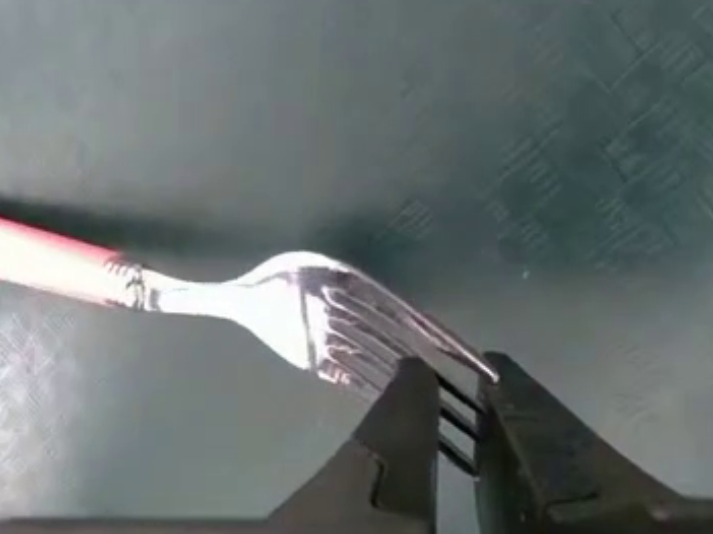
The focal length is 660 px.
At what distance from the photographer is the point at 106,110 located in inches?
6.10

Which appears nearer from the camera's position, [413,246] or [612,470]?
[612,470]

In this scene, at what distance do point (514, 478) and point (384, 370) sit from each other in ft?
0.19

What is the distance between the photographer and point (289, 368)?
0.16 metres

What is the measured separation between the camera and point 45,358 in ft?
0.62

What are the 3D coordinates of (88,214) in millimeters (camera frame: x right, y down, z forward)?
(-67, -13, 167)

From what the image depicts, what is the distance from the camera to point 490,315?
13.7 centimetres

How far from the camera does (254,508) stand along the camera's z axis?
0.18 meters

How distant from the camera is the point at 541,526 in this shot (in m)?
0.06

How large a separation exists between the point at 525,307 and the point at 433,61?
0.05m

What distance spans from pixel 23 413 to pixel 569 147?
0.17m

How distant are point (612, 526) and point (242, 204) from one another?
0.12 meters

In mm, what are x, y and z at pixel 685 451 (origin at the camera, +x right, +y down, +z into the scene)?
(67, 38, 131)

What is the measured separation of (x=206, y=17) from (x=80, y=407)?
0.383 feet

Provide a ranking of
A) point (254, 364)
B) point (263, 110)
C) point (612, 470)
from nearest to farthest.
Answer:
point (612, 470) < point (263, 110) < point (254, 364)

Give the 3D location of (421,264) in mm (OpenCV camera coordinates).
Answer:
(14, 0, 139)

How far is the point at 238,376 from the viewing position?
0.17 metres

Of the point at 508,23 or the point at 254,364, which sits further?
the point at 254,364

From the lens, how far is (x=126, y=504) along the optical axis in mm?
197

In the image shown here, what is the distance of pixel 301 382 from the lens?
0.523ft

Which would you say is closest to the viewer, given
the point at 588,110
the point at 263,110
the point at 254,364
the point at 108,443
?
the point at 588,110

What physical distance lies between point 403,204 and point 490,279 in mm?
24
